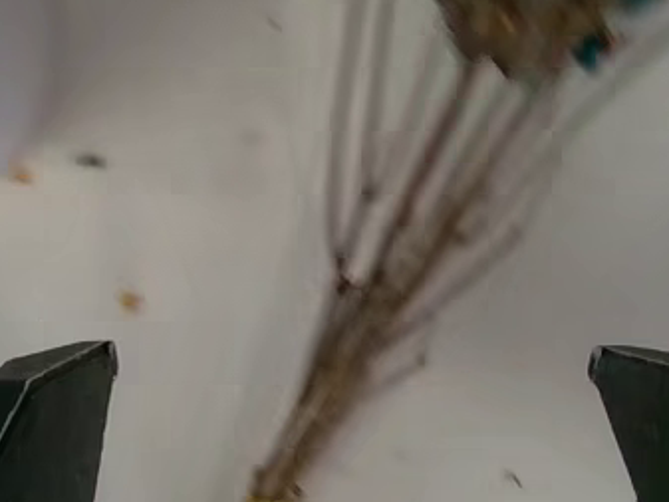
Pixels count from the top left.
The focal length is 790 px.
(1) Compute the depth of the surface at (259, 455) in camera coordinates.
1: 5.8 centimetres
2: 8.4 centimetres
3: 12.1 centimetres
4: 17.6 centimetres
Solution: 4
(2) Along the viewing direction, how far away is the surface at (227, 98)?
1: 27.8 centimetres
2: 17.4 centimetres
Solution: 2
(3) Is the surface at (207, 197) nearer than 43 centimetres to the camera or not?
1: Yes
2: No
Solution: 1
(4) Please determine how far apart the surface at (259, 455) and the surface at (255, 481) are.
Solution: 0.6 centimetres
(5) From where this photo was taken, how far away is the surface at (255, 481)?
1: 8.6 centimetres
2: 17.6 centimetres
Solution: 2
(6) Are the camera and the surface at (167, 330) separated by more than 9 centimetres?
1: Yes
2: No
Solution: 1
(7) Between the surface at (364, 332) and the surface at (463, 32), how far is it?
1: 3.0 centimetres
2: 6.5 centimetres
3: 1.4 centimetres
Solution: 2
